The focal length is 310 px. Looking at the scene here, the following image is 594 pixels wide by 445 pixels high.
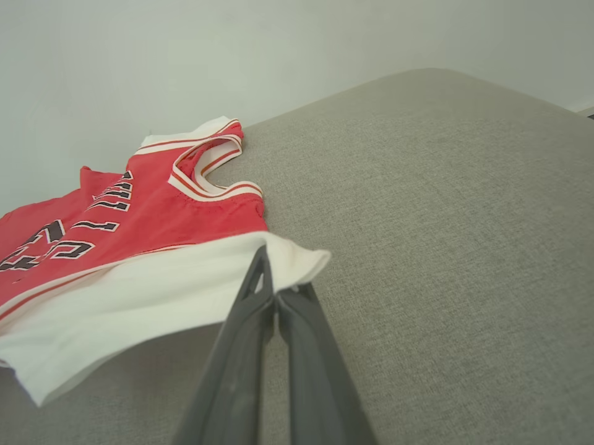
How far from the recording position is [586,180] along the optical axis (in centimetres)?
19.2

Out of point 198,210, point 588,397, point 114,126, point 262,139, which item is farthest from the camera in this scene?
point 114,126

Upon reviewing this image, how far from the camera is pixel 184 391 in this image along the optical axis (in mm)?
154

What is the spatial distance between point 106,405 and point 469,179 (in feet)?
0.902

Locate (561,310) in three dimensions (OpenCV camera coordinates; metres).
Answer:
(0.126, 0.042, 0.140)

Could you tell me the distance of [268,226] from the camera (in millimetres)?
232

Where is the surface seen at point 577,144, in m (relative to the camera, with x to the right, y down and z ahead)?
(0.203, -0.057, 0.220)

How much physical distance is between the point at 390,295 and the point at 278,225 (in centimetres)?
9.9

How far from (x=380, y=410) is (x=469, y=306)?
0.069 m

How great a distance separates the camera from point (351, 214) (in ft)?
0.723

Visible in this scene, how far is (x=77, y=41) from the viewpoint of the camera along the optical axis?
0.479m

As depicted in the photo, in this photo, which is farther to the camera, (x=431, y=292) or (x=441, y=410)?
(x=431, y=292)

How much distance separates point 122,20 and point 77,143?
230 millimetres

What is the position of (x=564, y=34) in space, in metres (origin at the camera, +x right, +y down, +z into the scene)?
(0.518, -0.366, 0.594)

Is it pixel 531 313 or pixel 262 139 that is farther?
pixel 262 139

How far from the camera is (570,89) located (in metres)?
0.657

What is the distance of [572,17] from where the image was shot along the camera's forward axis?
1.902 ft

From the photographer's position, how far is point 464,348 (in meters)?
0.139

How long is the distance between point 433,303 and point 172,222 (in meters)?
0.191

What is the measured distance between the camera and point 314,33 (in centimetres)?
53.5

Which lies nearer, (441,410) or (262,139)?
(441,410)

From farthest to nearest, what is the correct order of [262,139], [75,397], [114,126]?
1. [114,126]
2. [262,139]
3. [75,397]

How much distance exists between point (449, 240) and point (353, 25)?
496 millimetres
